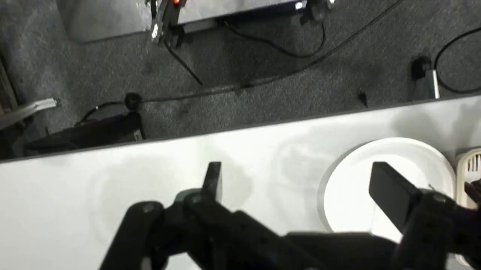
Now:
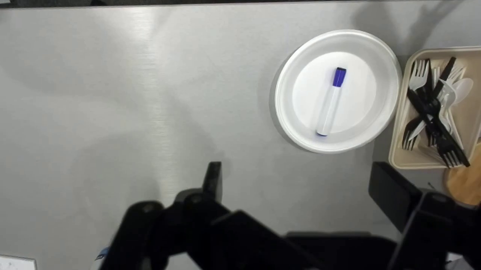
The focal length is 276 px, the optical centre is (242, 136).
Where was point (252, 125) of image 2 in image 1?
[305, 230]
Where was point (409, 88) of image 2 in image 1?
[465, 182]
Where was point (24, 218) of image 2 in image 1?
out of view
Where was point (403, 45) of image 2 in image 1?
[448, 141]
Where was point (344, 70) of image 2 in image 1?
hidden
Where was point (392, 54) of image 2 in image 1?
[440, 154]
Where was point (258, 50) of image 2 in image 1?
[303, 162]
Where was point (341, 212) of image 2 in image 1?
out of view
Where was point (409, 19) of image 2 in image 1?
[450, 117]
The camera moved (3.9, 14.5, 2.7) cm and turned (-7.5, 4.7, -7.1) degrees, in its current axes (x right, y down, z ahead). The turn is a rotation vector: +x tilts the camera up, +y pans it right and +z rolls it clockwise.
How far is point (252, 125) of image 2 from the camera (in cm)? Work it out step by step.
Match in image 1: (305, 230)
Lens distortion: small
With the camera's turn undone = (305, 230) rotated by (7.5, -4.7, 7.1) degrees = (271, 196)
Parallax in y = 196 - 125 = 71 px
Pixels from centre = 196 - 136 = 60 px
Depth = (focal length * move down - pixels from centre * move ahead) / parallax = (276 * 14.5 - 60 * 2.7) / 71 = (4002 - 162) / 71 = 3840 / 71 = 54.1 cm
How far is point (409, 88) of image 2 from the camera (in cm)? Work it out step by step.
Match in image 1: (465, 182)
Lens distortion: small
With the camera's turn undone = (465, 182) rotated by (7.5, -4.7, 7.1) degrees = (422, 168)
Parallax in y = 168 - 88 = 80 px
Pixels from centre = 168 - 136 = 32 px
Depth = (focal length * move down - pixels from centre * move ahead) / parallax = (276 * 14.5 - 32 * 2.7) / 80 = (4002 - 86.4) / 80 = 3915.6 / 80 = 48.9 cm
